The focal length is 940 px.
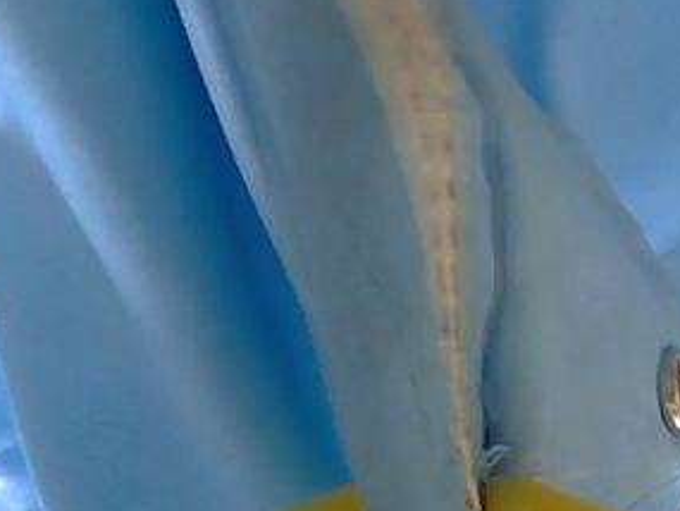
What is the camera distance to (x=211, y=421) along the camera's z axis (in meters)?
0.180

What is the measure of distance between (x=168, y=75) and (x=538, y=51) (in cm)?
8.4

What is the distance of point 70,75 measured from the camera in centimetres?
16.9

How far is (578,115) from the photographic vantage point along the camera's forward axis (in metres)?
0.213

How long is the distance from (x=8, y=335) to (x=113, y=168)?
3.9cm

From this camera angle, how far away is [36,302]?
18.2cm

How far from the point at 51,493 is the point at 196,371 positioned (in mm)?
38

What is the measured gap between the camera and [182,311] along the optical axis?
0.586 ft

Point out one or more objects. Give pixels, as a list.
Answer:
- whitish zipper (406,58)

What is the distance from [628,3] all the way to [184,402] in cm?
13.7

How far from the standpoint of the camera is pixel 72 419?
0.185 metres

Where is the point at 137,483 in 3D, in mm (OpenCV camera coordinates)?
(-38, 43, 186)

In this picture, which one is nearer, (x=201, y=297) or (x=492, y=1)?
(x=201, y=297)

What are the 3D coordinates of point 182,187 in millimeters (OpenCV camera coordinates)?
(-29, -13, 178)

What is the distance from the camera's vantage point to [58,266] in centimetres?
18.0

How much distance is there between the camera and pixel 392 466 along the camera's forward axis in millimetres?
71
